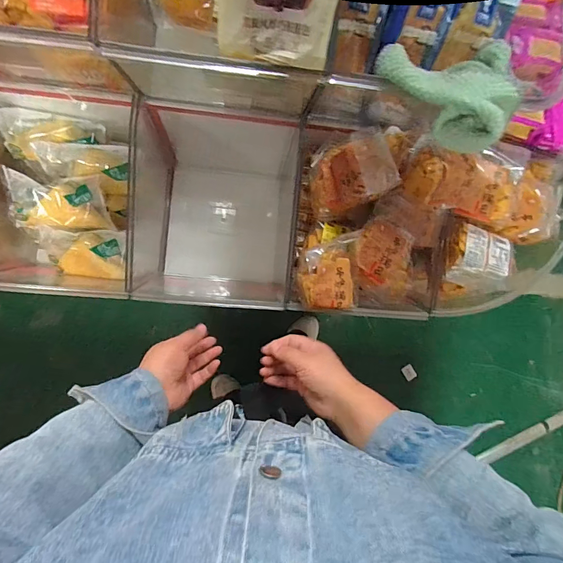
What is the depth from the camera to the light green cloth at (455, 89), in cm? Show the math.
Edge pixels: (374, 74), (513, 75)
Real span parallel to the image plane: about 14.9 cm
Apparent span = sqrt((513 - 374)^2 + (75 - 74)^2) = 139 px
Focal length: about 370 px
Depth = focal length * real span / apparent span = 370 * 14.9 / 139 = 39.7 cm
